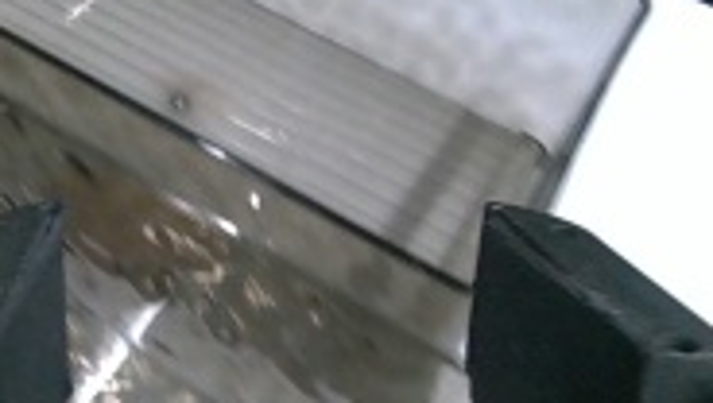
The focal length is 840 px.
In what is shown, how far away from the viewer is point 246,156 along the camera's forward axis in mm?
309

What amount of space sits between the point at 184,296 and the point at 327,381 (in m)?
0.047

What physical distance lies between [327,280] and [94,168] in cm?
6.4

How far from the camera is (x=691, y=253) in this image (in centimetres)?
33.3

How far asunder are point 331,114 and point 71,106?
13.7 centimetres

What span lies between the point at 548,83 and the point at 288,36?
0.342 ft

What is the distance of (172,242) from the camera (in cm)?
20.8

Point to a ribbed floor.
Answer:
(308, 75)

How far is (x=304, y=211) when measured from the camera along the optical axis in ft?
0.654

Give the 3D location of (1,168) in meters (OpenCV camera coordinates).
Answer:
(-0.099, -0.009, 0.222)

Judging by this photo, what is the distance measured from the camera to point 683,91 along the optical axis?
0.395 meters

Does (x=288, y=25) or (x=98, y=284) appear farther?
(x=288, y=25)

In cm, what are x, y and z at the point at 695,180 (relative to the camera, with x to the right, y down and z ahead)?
(13.0, -0.8, 36.0)

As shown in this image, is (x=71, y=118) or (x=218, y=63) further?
(x=218, y=63)

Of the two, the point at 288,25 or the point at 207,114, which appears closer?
the point at 207,114

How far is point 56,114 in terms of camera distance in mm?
216

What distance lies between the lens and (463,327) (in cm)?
19.3

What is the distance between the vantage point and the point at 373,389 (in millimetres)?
201
